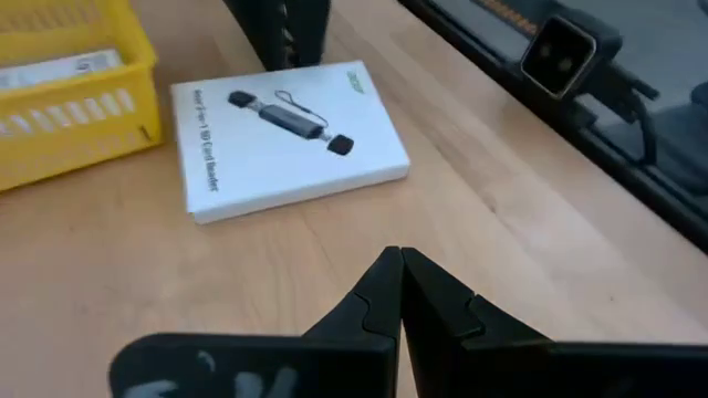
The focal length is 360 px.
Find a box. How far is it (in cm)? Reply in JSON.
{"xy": [289, 139], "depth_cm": 19.6}
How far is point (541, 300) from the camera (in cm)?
17.1
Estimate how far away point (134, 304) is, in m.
0.15
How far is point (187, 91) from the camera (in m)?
0.20
